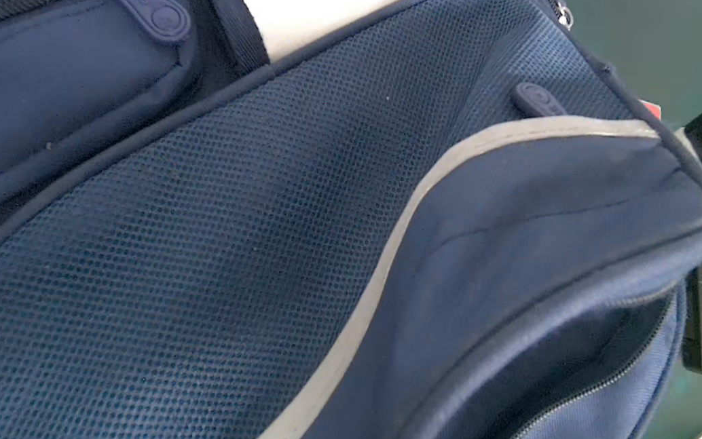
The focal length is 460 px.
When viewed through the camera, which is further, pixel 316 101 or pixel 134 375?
pixel 316 101

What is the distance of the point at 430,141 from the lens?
0.163m

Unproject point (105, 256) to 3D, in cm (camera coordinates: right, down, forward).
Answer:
(-7.4, 1.1, 14.5)

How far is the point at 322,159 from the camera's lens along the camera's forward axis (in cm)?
16.1

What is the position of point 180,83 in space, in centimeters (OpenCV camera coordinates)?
(-6.4, -4.9, 18.0)

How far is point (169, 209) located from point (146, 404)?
55 mm

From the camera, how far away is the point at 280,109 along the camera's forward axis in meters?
0.160

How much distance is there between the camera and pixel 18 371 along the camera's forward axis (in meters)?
0.133

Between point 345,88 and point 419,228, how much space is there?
0.206 ft

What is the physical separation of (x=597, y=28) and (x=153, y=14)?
348 millimetres

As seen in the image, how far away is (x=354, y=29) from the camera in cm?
16.2

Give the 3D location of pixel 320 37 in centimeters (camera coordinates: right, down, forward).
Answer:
(-1.1, -6.2, 16.8)

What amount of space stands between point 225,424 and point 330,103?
10.4 centimetres

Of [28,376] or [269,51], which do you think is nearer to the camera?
[28,376]

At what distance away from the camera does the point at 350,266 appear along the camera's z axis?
0.516 ft

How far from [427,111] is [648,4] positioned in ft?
1.210

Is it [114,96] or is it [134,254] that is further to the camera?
[114,96]

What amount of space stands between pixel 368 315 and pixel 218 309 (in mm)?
49

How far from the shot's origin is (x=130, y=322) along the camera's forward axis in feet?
0.469

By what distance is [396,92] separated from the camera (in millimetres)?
167

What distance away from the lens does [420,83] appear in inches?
6.54
